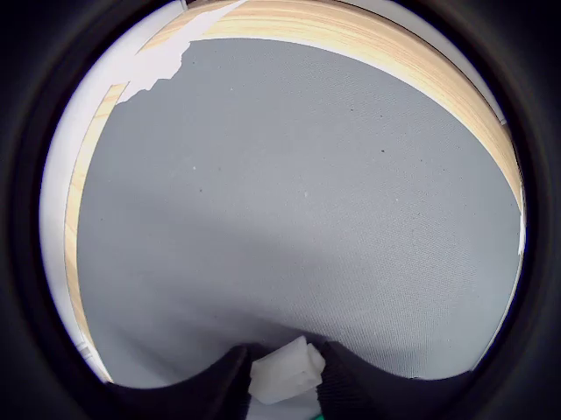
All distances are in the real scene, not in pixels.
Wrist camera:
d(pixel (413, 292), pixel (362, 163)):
0.055 metres
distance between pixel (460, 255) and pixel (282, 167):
0.089 metres
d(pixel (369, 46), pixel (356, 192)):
0.086 metres
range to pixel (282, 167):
0.083 metres
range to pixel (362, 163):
0.083 metres
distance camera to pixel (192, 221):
0.083 metres
